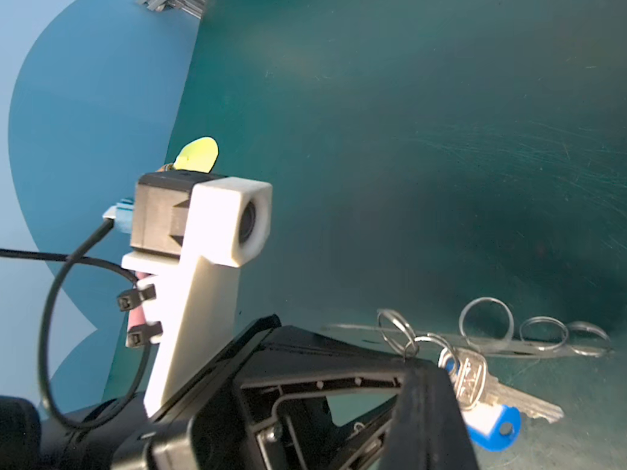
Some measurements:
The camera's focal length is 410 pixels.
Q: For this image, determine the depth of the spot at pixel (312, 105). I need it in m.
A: It's roughly 0.471 meters from the lens.
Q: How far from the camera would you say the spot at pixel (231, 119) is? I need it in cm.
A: Somewhere near 62.1 centimeters.
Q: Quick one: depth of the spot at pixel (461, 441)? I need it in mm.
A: It's about 73 millimeters away.
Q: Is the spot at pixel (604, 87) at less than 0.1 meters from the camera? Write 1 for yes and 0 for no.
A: 0
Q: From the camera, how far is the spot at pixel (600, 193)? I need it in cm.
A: Looks like 21.5 centimeters.
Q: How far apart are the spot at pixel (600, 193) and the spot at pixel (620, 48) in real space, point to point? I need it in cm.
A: Estimated: 9.2 centimeters.
